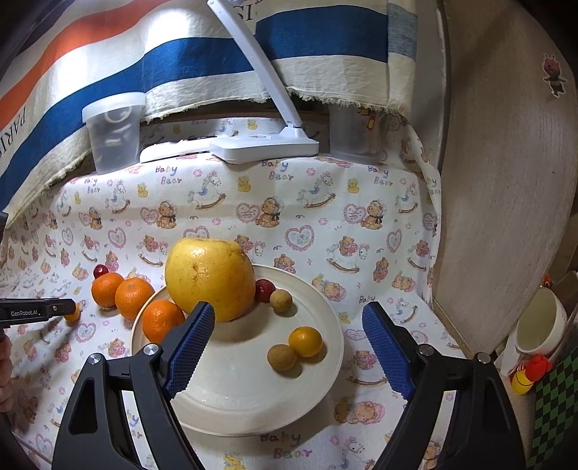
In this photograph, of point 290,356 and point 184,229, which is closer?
point 290,356

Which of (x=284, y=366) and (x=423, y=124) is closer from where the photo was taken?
(x=284, y=366)

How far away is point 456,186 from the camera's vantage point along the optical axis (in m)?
0.22

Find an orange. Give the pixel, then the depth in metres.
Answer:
[161, 324], 0.158 metres

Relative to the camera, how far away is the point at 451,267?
0.24m

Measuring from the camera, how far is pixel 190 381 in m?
0.15

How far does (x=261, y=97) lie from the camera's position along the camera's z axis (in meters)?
0.25

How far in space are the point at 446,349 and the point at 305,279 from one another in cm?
20.4

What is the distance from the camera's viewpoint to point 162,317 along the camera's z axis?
0.16 m

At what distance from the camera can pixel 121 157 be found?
226mm

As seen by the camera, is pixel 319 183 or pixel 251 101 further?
pixel 251 101

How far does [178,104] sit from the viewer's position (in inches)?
8.84

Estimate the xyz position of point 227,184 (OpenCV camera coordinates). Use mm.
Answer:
(-71, -68, 243)

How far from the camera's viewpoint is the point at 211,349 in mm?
180

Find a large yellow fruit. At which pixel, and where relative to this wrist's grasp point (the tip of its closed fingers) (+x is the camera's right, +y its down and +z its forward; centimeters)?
(210,278), offset (-6.6, -0.8, 4.3)

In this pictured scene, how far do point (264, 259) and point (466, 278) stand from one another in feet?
0.87

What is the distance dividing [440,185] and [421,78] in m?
0.17

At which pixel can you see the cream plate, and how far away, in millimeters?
[253, 416], 127 millimeters

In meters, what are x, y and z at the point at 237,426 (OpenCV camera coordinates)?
(-0.036, 0.127, 0.113)

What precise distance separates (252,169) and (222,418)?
0.24 meters
